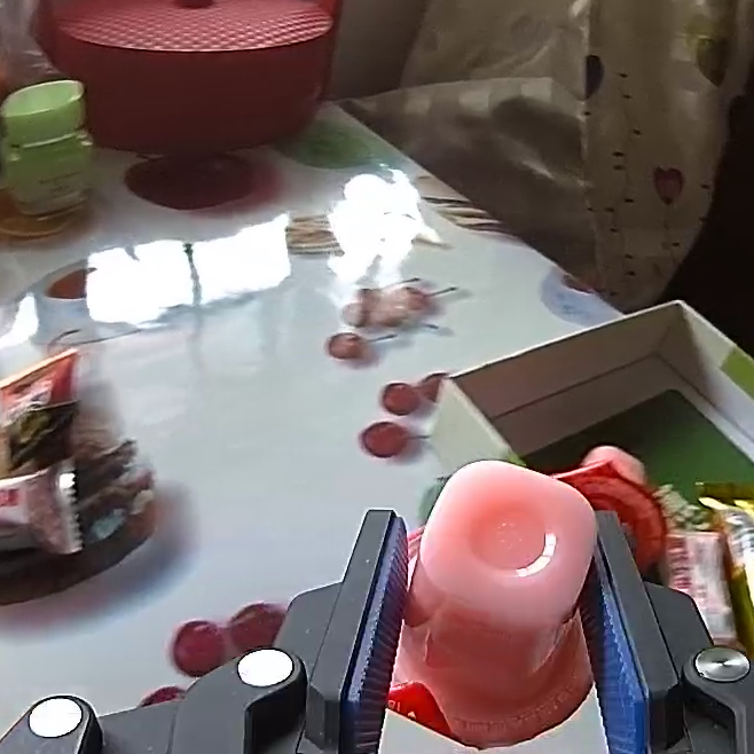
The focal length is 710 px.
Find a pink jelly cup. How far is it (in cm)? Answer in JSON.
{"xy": [504, 594], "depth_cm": 9.4}
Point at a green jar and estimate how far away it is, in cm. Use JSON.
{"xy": [46, 147], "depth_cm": 31.8}
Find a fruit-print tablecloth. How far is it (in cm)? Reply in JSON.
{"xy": [216, 319], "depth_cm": 30.9}
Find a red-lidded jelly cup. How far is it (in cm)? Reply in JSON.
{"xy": [622, 491], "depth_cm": 22.9}
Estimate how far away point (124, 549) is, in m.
0.210
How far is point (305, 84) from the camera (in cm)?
46.8
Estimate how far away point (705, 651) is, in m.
0.078
